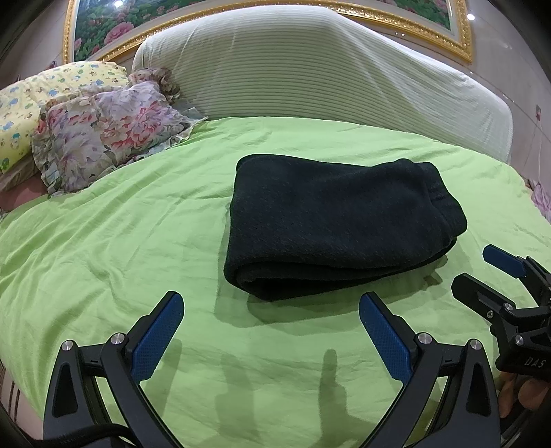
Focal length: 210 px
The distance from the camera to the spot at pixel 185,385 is 11.1cm.
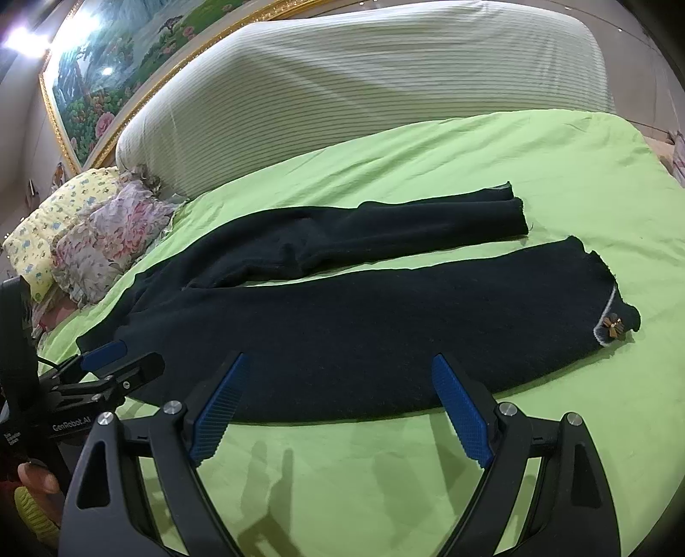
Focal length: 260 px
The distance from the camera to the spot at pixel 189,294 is 25.4cm.
